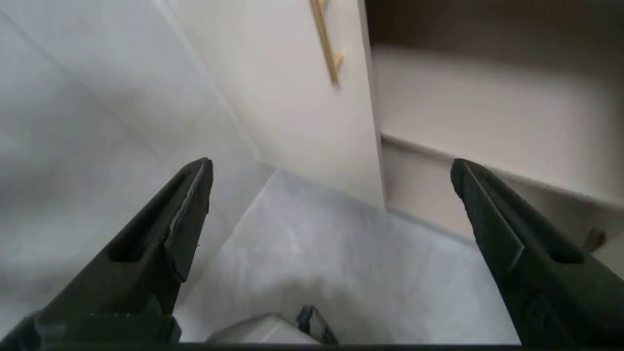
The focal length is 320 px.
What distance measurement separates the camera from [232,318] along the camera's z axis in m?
0.937

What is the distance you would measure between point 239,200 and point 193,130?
0.977 feet

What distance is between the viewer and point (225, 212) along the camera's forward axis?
3.258ft

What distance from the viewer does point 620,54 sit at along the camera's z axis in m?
0.501

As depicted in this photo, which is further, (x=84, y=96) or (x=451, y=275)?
(x=451, y=275)

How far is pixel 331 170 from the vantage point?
2.643ft

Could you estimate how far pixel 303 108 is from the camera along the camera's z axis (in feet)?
2.096

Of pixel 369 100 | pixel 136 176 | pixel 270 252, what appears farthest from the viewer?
pixel 270 252

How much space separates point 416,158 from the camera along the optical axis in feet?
2.847

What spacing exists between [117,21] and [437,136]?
2.013 ft

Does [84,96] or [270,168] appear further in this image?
[270,168]

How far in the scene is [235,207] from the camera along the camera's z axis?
39.81 inches

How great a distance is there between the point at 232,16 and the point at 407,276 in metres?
0.726

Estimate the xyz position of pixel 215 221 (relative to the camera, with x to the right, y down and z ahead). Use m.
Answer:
(-0.288, 0.144, 0.975)

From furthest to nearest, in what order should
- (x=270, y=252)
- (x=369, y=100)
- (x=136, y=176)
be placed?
(x=270, y=252) > (x=136, y=176) > (x=369, y=100)

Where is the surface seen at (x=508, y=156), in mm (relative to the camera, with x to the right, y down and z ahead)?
(314, -29, 499)

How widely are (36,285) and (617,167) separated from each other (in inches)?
40.46

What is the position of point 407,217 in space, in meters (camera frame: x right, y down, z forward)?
(0.281, 0.124, 0.920)

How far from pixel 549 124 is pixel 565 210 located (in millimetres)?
312

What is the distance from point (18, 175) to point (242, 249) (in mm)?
591

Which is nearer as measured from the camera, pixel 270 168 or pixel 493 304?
pixel 493 304

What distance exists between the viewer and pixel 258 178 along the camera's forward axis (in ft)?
3.426

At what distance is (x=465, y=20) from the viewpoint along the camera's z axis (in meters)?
0.598
